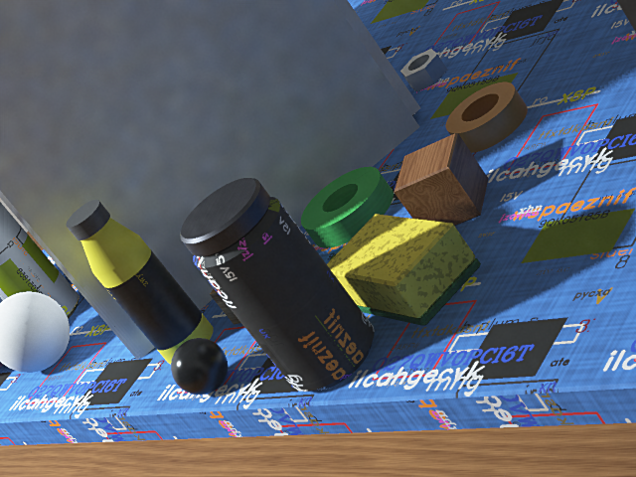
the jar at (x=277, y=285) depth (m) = 0.974
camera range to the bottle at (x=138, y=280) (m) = 1.140
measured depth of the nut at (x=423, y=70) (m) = 1.299
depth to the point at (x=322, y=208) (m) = 1.193
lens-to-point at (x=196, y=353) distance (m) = 1.085
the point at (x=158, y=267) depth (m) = 1.152
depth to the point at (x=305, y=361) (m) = 0.999
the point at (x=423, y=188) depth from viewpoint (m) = 1.074
